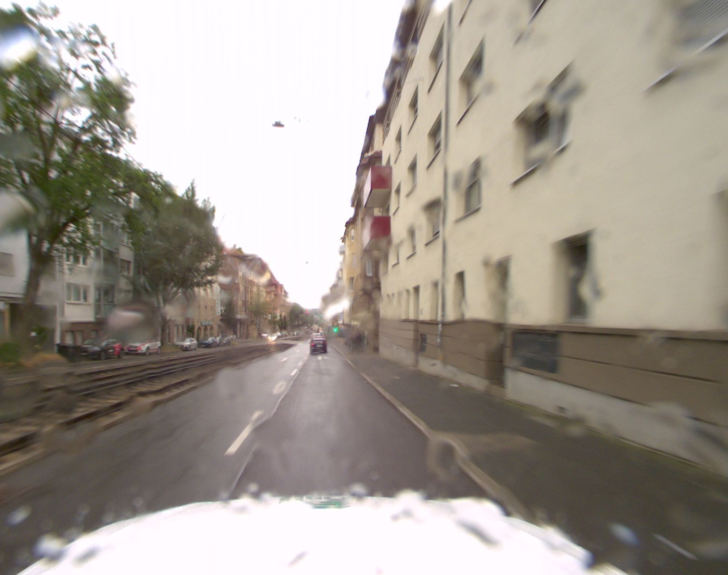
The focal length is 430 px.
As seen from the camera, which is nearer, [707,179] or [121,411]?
[707,179]

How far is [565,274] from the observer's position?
8083 millimetres

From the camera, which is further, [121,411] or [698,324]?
[121,411]

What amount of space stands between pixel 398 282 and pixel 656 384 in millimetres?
17910

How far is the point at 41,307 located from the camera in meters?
27.4

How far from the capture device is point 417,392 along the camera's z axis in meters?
10.7

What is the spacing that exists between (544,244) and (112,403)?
10.1 metres

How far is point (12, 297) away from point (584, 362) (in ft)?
97.0

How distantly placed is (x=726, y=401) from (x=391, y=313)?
21272 mm

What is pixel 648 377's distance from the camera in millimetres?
5606

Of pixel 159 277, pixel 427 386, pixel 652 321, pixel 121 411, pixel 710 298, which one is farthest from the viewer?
pixel 159 277

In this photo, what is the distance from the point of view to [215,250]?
1596 inches

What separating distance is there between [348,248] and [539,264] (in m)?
52.7

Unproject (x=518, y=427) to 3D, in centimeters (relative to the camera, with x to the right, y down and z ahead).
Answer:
(231, 212, 672)

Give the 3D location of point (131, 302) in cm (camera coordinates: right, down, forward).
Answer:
(-2293, 145, 3963)

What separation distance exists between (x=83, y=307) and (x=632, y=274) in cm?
3569

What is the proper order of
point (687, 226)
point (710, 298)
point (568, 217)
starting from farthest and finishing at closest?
point (568, 217)
point (687, 226)
point (710, 298)

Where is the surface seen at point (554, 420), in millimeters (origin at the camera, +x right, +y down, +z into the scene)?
(3032, 2153, 7235)

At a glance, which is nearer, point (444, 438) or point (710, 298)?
point (710, 298)

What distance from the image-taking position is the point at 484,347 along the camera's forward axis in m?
10.8

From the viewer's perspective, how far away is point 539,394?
8141 millimetres

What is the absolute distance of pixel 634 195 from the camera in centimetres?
616

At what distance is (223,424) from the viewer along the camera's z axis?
6.84 metres
